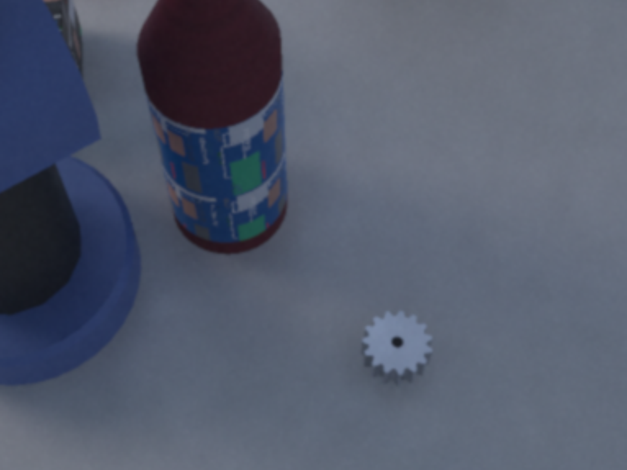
**What's the distance to the spot at pixel [451, 223] from the camera position, in m?**
0.627

**What's the distance to the bottle at [215, 94] from the camera position, in m?**
0.482

**What's the distance to the gear at [396, 347] from the camera position, in m?**
0.572

